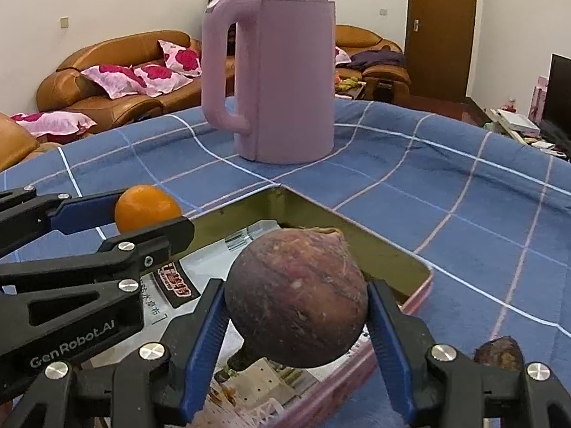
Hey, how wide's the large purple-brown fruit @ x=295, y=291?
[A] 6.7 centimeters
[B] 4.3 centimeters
[B] 4.3 centimeters
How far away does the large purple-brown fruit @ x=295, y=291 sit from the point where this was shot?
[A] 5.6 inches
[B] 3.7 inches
[B] 3.7 inches
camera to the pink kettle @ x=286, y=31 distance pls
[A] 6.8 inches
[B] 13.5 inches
[B] 13.5 inches
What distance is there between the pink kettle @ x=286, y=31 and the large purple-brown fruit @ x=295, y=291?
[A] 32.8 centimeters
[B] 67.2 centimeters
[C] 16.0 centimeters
[A] 32.8 centimeters
